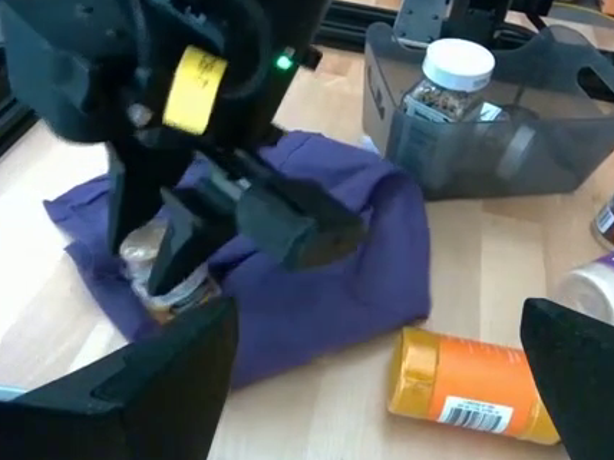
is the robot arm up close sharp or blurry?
Fairly blurry
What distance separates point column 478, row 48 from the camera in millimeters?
~310 mm.
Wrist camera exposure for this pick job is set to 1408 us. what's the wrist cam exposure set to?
1408 us
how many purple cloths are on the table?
There is one purple cloth.
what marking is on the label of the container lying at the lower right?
It has a black and white barcode.
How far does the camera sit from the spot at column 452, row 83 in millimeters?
~298 mm.
